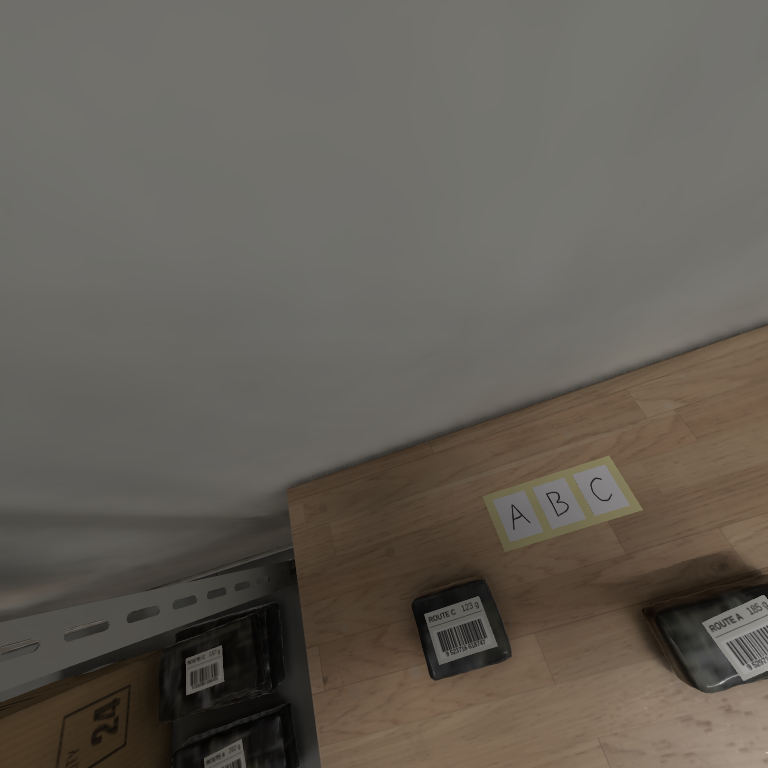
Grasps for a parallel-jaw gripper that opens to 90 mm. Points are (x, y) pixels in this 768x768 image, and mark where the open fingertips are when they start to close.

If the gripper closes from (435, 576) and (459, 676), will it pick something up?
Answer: Yes

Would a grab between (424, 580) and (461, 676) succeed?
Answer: Yes

